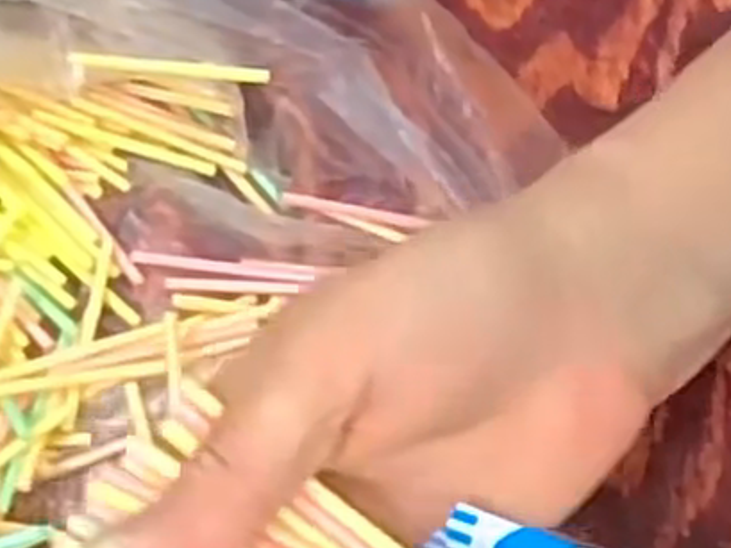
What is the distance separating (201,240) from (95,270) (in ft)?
0.114

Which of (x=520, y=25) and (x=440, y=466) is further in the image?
(x=520, y=25)

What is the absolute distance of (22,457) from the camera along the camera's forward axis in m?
0.380

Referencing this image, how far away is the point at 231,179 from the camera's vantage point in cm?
41.7

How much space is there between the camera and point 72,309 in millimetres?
406

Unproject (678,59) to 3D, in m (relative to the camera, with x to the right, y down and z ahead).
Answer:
(0.109, -0.075, 0.422)

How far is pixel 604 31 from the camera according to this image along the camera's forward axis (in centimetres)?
42.8

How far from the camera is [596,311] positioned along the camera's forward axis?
261mm

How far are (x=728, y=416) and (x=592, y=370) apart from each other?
134 millimetres

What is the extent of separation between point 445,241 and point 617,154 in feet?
0.165

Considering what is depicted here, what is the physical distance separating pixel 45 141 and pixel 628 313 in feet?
0.754

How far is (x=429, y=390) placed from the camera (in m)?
0.248

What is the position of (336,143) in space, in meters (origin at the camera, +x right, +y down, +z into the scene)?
(-0.009, -0.042, 0.406)

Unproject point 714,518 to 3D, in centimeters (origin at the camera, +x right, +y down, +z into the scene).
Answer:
(10.5, 7.4, 36.6)

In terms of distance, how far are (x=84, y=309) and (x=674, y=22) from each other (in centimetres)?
22.1

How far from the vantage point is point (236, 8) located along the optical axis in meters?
0.386

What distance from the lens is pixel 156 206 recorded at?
0.412 m

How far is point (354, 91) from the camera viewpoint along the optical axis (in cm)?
39.8

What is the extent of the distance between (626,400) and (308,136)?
0.574 feet
